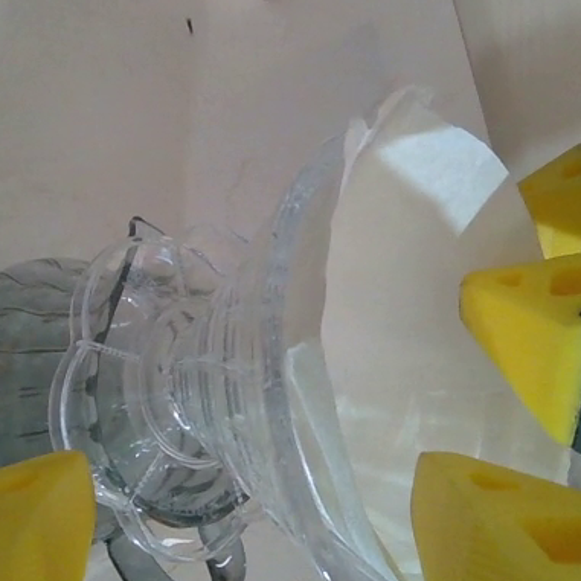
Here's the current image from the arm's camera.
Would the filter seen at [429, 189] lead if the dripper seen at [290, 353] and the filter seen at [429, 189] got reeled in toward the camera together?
no
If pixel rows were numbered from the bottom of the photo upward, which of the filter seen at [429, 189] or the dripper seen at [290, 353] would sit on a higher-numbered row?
the filter
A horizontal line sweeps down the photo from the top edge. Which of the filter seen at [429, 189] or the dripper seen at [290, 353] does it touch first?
the filter
